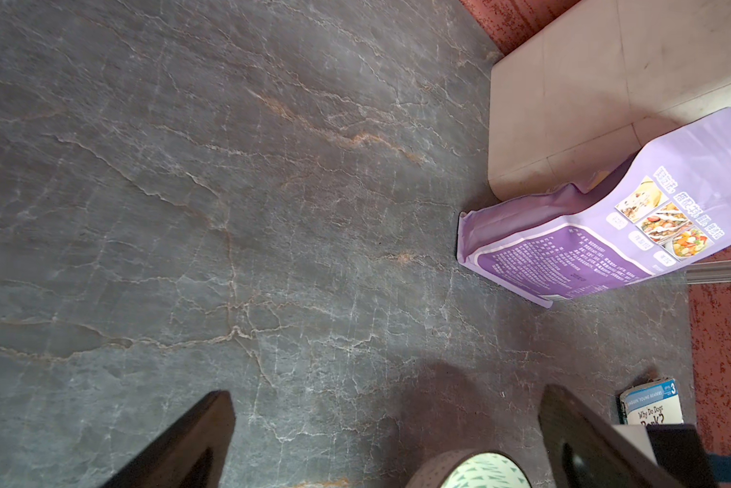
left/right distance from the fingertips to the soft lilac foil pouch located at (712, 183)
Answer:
9.3in right
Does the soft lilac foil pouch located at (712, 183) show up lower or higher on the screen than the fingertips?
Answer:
higher
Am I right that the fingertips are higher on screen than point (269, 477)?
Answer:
yes
